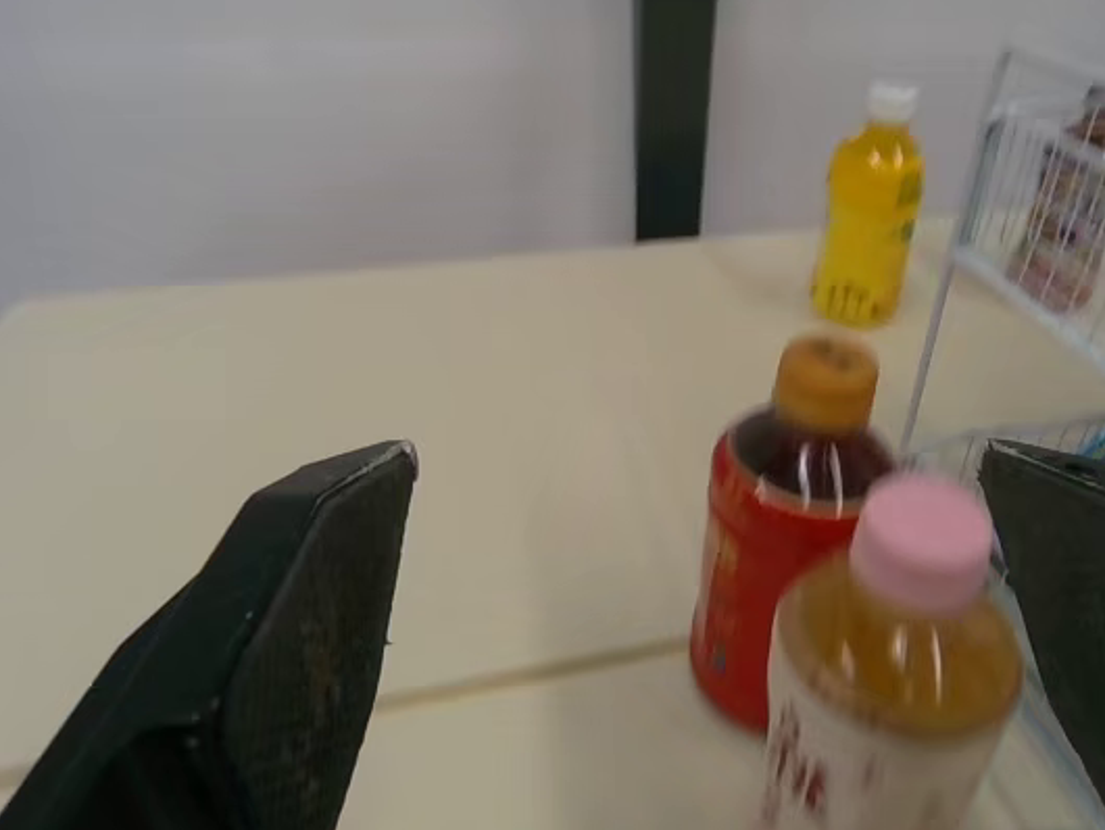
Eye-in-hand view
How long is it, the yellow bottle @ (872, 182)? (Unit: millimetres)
154
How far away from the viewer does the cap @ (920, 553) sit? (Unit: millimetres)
178
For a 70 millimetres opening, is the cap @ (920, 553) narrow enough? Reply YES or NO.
YES
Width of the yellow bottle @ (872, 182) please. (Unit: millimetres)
55
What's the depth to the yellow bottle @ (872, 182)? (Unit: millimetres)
511
